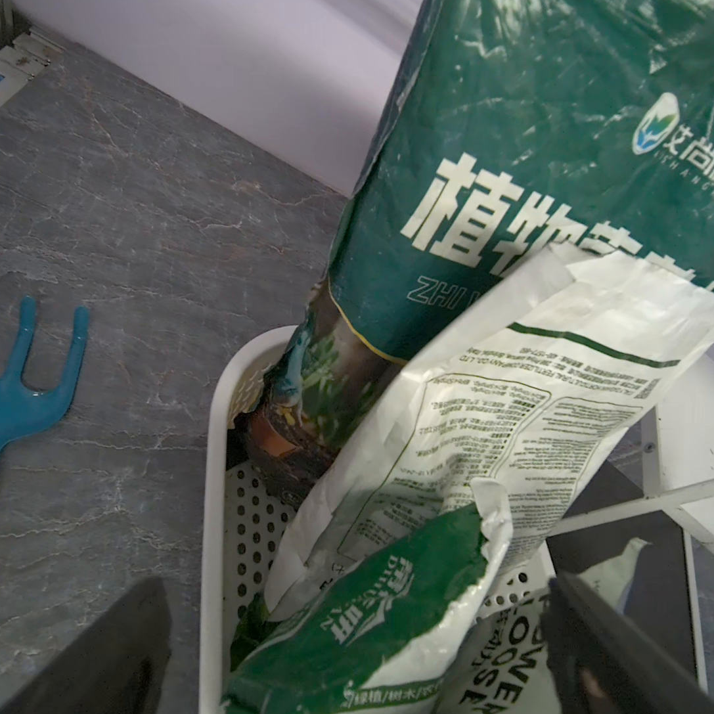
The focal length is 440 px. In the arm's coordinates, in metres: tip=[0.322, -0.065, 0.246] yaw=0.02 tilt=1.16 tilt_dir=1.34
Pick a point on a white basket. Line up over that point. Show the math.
White basket: at (236, 500)
Going straight down, the gripper lands at: (195, 648)
Error right in the picture ≈ 0.030 m
Error up in the picture ≈ 0.089 m
Picture right, in the arm's axes = (cos(yaw), sin(yaw)) = (cos(0.02), sin(0.02)) = (1.000, 0.020)
Picture up, in the arm's axes = (-sin(yaw), cos(yaw)) = (-0.020, 1.000)
Move = error right · picture right + error up · picture up = 0.030 · (1.000, 0.020) + 0.089 · (-0.020, 1.000) = (0.028, 0.090) m
Target = tip + move = (0.322, -0.065) + (0.028, 0.090) = (0.350, 0.025) m
Length of the move = √(0.028² + 0.090²) = 0.094 m
Lined up already (within 0.02 m)? 0.094 ≥ 0.02, so no
